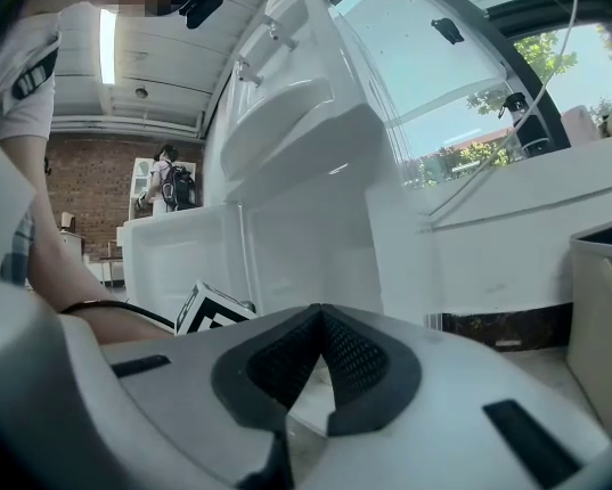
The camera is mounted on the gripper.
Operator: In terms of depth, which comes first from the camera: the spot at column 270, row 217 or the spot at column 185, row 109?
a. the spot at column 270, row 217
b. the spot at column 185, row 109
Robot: a. the spot at column 270, row 217
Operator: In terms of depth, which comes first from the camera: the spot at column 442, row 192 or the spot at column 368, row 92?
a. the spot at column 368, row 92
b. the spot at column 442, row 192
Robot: a. the spot at column 368, row 92
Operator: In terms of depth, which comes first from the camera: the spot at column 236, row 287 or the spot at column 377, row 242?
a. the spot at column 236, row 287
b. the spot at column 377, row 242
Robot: b. the spot at column 377, row 242
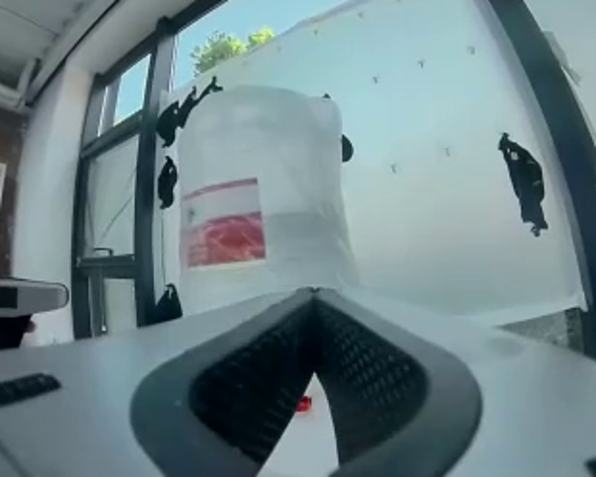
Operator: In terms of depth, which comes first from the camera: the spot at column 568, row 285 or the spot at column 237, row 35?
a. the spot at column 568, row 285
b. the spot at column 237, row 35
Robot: a. the spot at column 568, row 285
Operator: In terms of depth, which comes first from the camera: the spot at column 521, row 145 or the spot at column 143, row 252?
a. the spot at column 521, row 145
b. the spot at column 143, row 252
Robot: a. the spot at column 521, row 145
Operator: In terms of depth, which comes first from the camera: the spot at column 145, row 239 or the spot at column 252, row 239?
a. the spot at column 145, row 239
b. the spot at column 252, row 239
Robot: b. the spot at column 252, row 239
